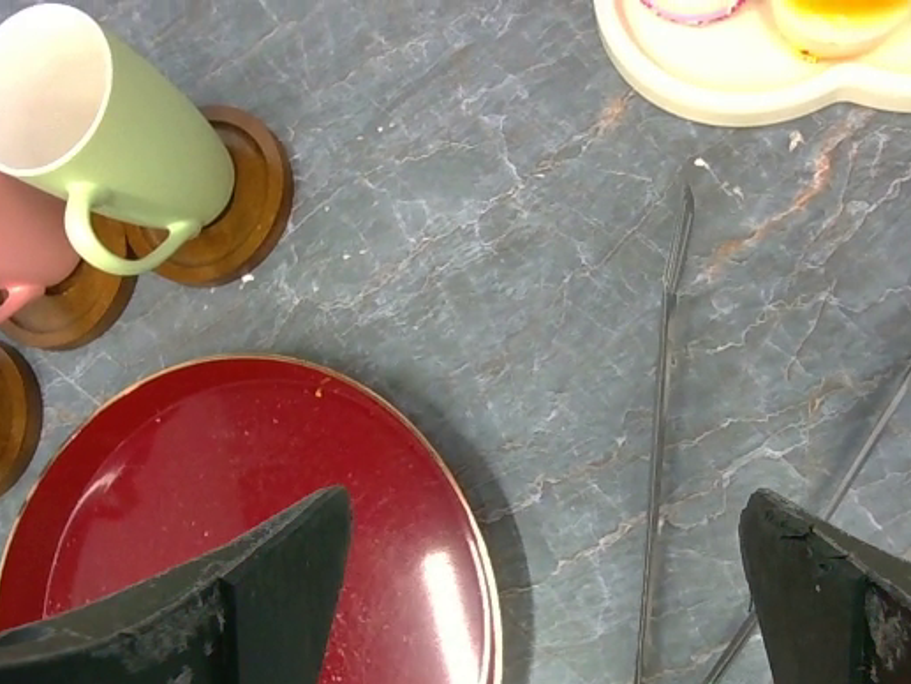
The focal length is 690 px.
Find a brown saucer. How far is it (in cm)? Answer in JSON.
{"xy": [231, 245], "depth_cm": 40.1}
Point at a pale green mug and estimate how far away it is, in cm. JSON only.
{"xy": [80, 106], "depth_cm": 35.6}
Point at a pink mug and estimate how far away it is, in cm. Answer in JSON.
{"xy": [32, 254], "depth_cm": 39.1}
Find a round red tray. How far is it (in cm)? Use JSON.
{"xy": [208, 448], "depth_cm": 39.6}
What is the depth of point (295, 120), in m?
0.412
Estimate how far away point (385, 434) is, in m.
0.372
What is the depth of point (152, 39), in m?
0.440
